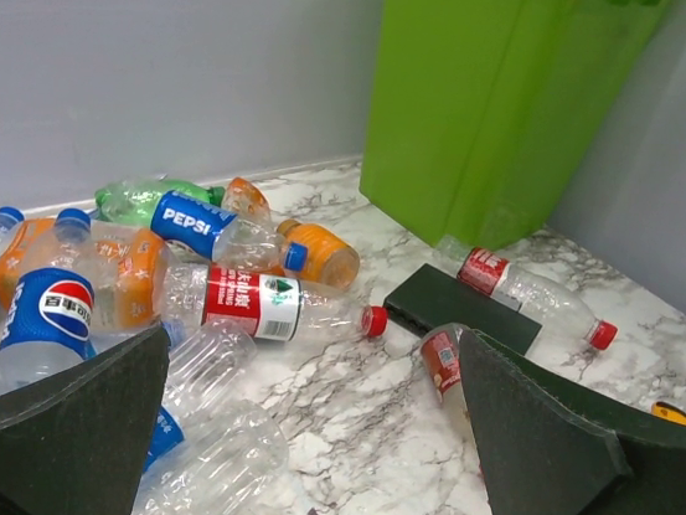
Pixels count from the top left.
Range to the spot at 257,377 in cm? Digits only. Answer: 46.7
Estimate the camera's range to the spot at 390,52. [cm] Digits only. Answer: 65.2
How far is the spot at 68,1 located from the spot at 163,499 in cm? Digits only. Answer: 52.9
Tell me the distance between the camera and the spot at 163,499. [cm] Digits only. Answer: 36.0
